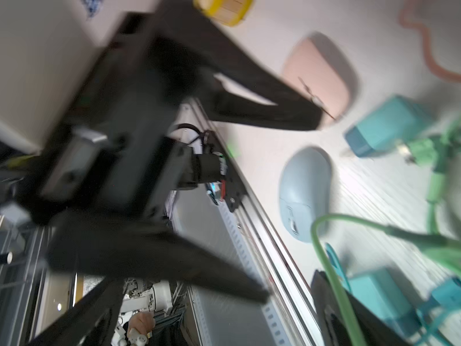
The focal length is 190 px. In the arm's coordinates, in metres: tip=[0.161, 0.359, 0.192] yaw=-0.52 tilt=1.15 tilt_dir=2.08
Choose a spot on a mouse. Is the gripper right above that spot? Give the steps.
Mouse: pixel (304, 189)
Spot straight below the gripper: (392, 233)
Error right in the image ≈ -0.070 m
Error up in the image ≈ 0.035 m
Image right, in the arm's axes = (cos(yaw), sin(yaw)) = (cos(-0.52), sin(-0.52)) = (0.868, -0.497)
Image up, in the arm's axes = (-sin(yaw), cos(yaw)) = (0.497, 0.868)
Move = error right × image right + error up × image up = -0.070 × (0.868, -0.497) + 0.035 × (0.497, 0.868) = (-0.043, 0.065) m
New position = tip + move = (0.161, 0.359) + (-0.043, 0.065) = (0.118, 0.424) m
Length of the move = √((-0.043)² + 0.065²) = 0.078 m
Lined up (within 0.02 m)? 0.078 ≥ 0.02, so no
